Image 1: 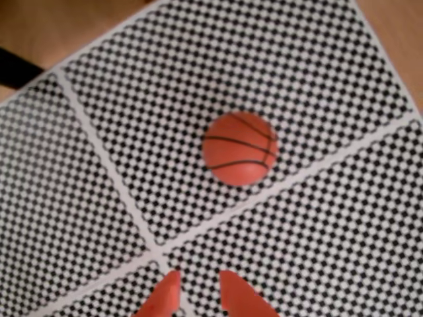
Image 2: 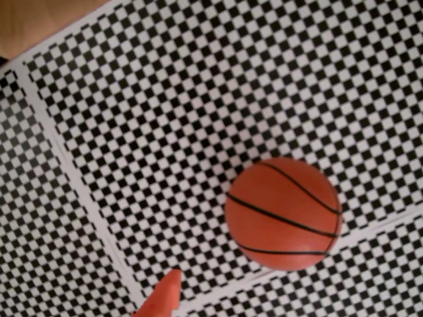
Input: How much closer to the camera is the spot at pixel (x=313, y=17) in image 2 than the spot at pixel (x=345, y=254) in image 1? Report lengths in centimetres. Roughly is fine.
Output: 8 cm.
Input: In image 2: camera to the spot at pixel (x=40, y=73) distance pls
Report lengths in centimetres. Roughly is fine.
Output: Approximately 16 cm.
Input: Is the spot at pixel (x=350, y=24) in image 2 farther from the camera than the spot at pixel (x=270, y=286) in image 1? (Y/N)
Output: N.
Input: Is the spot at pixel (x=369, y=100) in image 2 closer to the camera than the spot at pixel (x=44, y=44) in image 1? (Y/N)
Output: Y.
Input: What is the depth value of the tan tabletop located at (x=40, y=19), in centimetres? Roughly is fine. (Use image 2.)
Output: Approximately 63 cm.
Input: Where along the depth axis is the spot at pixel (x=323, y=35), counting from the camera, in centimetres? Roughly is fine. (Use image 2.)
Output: Approximately 15 cm.
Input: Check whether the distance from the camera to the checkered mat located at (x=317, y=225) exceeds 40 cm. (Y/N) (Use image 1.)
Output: N.
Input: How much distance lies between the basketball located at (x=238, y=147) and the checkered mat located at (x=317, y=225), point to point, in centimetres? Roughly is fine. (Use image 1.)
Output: Approximately 13 cm.
